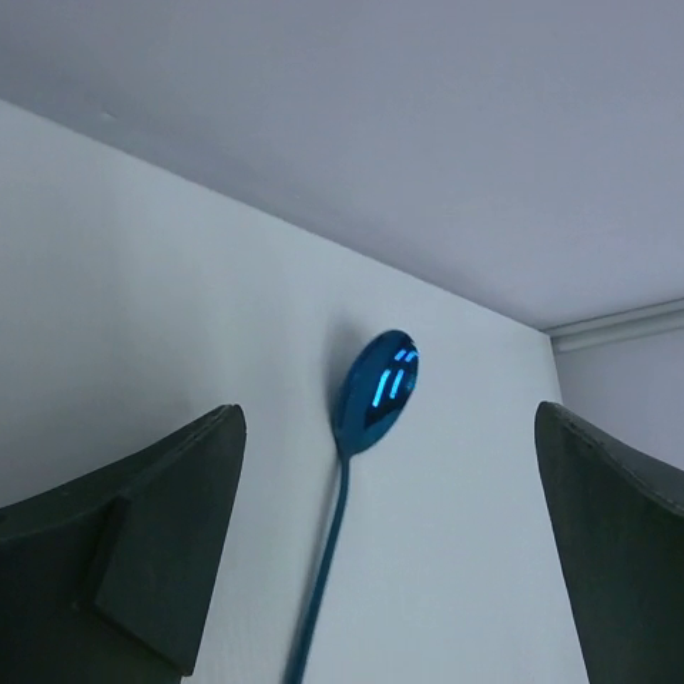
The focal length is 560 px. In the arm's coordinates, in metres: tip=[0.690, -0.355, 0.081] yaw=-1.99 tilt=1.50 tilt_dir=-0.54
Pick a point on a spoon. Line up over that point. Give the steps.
Spoon: at (379, 384)
Where the gripper would land: (256, 444)
Offset right in the picture ≈ 0.052 m
Offset up in the picture ≈ 0.042 m
Picture right, in the arm's axes = (cos(yaw), sin(yaw)) = (cos(-1.99), sin(-1.99)) = (-0.407, -0.913)
Picture up, in the arm's axes = (-sin(yaw), cos(yaw)) = (0.913, -0.407)
Move = offset right × picture right + offset up × picture up = 0.052 × (-0.407, -0.913) + 0.042 × (0.913, -0.407) = (0.017, -0.065) m
Goal = tip + move = (0.690, -0.355) + (0.017, -0.065) = (0.707, -0.420) m
Length of the move = √(0.017² + (-0.065)²) = 0.067 m
Already lined up (within 0.02 m)? 0.067 ≥ 0.02, so no
